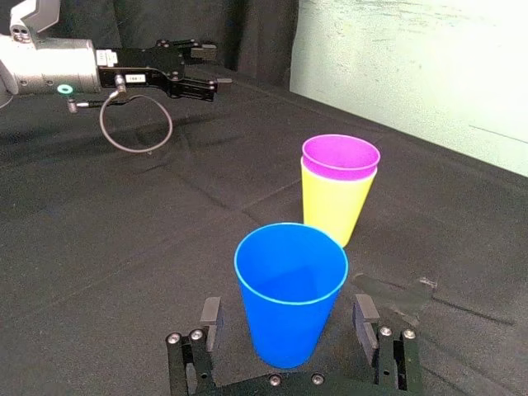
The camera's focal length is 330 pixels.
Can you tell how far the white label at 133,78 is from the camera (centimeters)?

The depth is 37.0 centimeters.

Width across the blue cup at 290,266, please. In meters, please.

0.056 meters wide.

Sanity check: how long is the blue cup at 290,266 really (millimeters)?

I'd guess 86 millimeters.

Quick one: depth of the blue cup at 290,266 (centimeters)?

About 22.7 centimeters.

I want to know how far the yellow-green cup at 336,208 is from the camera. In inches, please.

That's 10.6 inches.

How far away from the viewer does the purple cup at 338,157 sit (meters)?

That's 0.301 meters.

